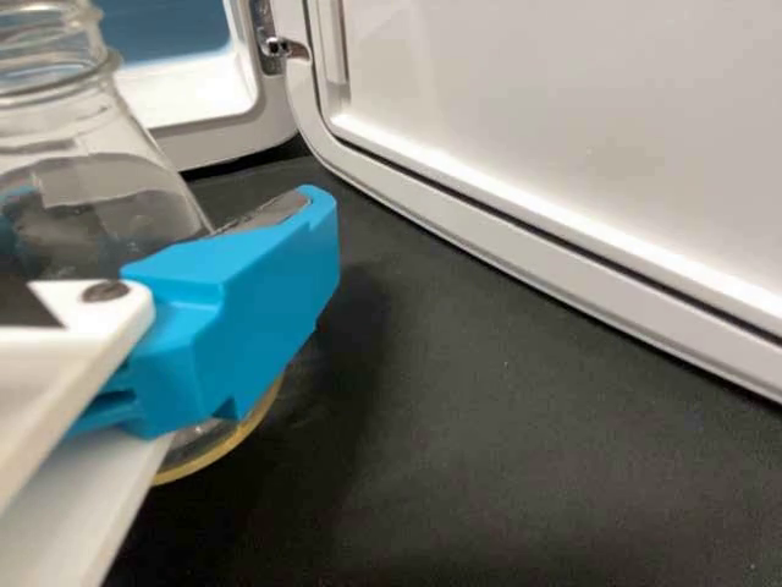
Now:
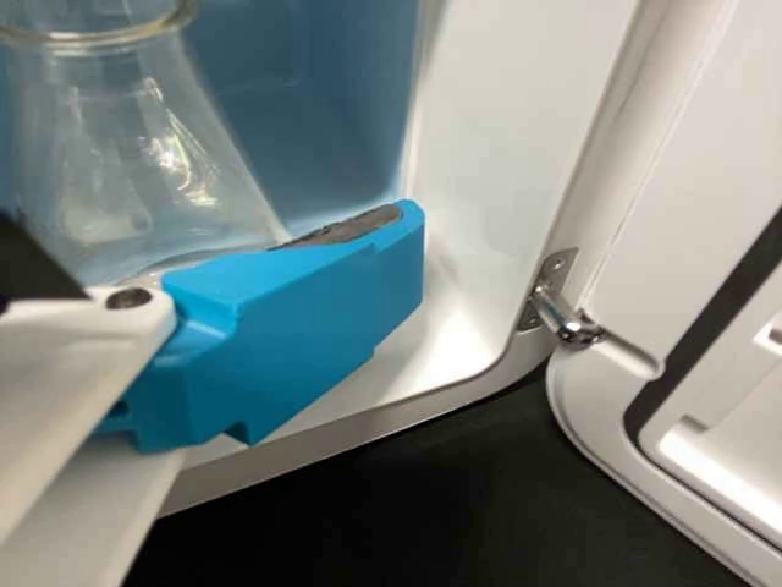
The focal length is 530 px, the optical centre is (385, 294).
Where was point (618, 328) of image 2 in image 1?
[288, 33]
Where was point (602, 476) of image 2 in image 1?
[344, 184]
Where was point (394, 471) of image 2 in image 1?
[203, 187]
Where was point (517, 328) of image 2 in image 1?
[262, 70]
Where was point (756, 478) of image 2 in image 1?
[375, 118]
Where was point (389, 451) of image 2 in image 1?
[204, 180]
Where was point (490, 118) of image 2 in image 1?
out of view
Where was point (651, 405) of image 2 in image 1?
[317, 86]
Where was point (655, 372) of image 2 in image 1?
[309, 57]
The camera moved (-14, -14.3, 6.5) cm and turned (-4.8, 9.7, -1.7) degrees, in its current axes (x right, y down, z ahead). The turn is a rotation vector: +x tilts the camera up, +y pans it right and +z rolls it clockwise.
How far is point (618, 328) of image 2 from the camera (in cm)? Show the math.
Match in image 1: (288, 33)
Lens distortion: small
Corrected for the turn = (288, 33) rotated by (4.8, -9.7, 1.7) degrees = (193, -44)
Disparity in x = 193 - 618 = -425 px
Pixels from centre = 193 - 385 = -192 px
Depth = (focal length * move right - pixels from centre * move ahead) / disparity = (530 * (-14) - (-192) * 6.5) / (-425) = (-7420 - (-1248)) / (-425) = -6172 / (-425) = 14.5 cm
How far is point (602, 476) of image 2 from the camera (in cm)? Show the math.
Match in image 1: (344, 184)
Lens distortion: small
Corrected for the turn = (344, 184) rotated by (4.8, -9.7, 1.7) degrees = (254, 130)
Disparity in x = 254 - 602 = -348 px
Pixels from centre = 254 - 385 = -131 px
Depth = (focal length * move right - pixels from centre * move ahead) / disparity = (530 * (-14) - (-131) * 6.5) / (-348) = (-7420 - (-851.5)) / (-348) = -6568.5 / (-348) = 18.9 cm
